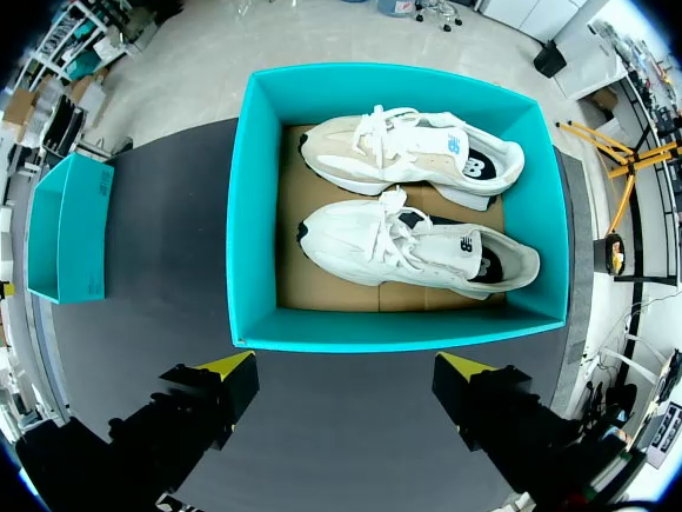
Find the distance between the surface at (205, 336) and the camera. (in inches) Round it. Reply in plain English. The distance from the camera to the surface at (205, 336) is 14 in.
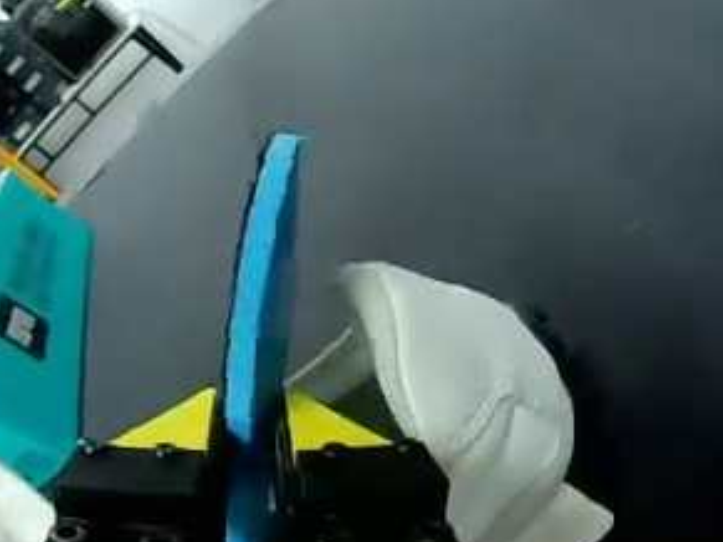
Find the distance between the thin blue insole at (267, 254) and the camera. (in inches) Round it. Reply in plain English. The distance from the camera to the thin blue insole at (267, 254) is 4 in.
